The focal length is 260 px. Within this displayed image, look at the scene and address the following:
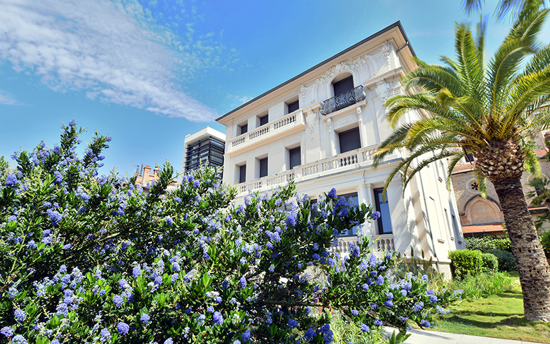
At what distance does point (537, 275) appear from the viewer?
6.70 m

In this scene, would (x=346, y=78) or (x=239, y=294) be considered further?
(x=346, y=78)

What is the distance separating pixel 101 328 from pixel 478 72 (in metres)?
10.5

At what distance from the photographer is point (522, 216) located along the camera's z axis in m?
7.18

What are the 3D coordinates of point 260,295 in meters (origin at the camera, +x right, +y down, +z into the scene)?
(-0.17, 1.43, 3.03)

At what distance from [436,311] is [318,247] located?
6.15ft

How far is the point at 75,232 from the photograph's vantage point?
2.91 metres

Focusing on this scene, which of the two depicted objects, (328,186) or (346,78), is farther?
(346,78)

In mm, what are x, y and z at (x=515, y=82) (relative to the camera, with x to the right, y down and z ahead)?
(7051, -2613, 7645)

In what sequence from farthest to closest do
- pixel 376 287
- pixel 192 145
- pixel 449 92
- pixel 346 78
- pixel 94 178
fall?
pixel 192 145
pixel 346 78
pixel 449 92
pixel 94 178
pixel 376 287

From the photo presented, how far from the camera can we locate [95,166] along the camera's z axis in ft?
14.5

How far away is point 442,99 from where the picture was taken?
282 inches

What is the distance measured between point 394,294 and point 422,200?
30.9ft

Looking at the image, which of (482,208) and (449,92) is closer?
(449,92)

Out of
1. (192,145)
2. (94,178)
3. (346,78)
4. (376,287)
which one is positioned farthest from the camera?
(192,145)

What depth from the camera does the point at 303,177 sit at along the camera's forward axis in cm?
1321

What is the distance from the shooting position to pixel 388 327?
678 centimetres

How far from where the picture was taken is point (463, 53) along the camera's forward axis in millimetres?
7871

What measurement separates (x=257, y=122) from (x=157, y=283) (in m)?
16.5

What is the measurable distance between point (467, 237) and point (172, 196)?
26871mm

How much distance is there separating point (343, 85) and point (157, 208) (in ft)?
45.4

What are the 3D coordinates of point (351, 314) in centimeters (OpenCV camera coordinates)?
(85, 158, 290)

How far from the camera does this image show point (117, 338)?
2139mm
